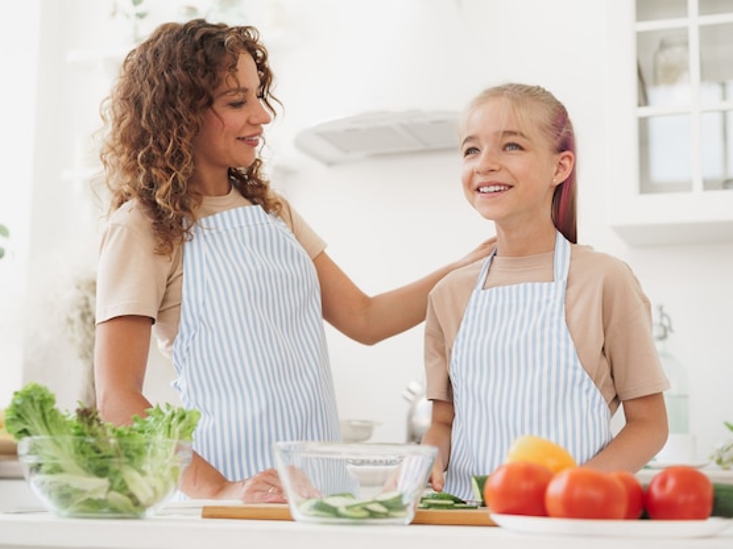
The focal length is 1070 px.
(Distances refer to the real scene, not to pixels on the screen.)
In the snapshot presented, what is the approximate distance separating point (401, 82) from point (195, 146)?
38.8 inches

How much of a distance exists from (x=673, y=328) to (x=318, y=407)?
1264 millimetres

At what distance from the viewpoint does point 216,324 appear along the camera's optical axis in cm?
161

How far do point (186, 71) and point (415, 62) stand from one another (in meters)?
1.03

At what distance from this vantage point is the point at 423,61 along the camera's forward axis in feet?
8.46

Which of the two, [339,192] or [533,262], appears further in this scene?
[339,192]

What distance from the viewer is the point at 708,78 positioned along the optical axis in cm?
241

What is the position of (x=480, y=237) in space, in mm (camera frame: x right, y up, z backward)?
(301, 97, -2818)

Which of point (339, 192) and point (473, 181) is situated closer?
point (473, 181)

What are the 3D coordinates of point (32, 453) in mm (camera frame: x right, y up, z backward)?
(-313, -168, -1003)

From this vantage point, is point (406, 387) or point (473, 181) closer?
point (473, 181)

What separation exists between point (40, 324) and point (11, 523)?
206 cm

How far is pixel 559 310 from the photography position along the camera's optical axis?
4.79ft

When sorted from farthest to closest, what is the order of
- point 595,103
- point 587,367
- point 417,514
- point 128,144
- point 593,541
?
1. point 595,103
2. point 128,144
3. point 587,367
4. point 417,514
5. point 593,541

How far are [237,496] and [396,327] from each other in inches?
22.7

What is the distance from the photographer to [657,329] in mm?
2557

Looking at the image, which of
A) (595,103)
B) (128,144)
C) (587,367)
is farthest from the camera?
(595,103)

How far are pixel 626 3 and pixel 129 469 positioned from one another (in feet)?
6.10

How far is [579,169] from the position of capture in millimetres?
2721

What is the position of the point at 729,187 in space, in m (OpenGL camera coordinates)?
(0.80, 0.19, -2.34)

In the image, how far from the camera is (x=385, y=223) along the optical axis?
292 cm

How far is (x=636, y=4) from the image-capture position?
246 centimetres

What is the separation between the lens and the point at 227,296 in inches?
63.5
